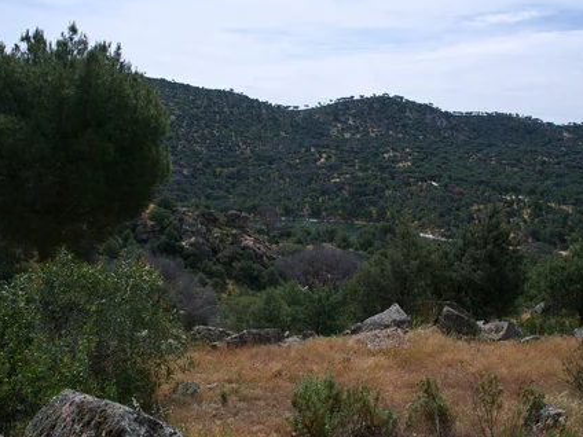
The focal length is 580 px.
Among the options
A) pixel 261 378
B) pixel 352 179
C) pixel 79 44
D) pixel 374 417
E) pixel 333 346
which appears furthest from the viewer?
pixel 352 179

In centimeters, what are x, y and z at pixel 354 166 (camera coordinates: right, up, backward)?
(830, 682, -7746)

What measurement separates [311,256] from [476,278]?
18.2 m

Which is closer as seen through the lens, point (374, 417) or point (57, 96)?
point (374, 417)

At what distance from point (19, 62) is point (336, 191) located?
56382 millimetres

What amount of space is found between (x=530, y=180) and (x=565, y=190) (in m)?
7.71

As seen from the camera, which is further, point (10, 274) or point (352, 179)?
point (352, 179)

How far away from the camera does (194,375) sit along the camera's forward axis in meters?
10.5

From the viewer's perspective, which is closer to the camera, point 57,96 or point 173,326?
point 173,326

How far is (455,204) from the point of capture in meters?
61.7

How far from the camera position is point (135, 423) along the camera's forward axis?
4099 millimetres

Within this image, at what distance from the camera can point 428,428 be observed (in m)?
7.73

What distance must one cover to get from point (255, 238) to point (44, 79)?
29737 millimetres

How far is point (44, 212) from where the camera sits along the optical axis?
502 inches

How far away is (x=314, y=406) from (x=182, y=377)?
12.2ft

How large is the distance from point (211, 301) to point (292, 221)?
36.2m

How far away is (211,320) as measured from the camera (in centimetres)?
2032

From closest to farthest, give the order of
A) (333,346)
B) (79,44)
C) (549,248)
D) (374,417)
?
(374,417)
(333,346)
(79,44)
(549,248)

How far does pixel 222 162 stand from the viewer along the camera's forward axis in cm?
6407

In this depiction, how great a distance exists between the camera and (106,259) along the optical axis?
17537 mm

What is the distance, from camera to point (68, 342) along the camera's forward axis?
6.55m

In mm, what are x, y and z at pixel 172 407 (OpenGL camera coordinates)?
(-1725, -2743, -8372)

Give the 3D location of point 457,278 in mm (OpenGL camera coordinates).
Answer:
(5882, -2127, -20556)
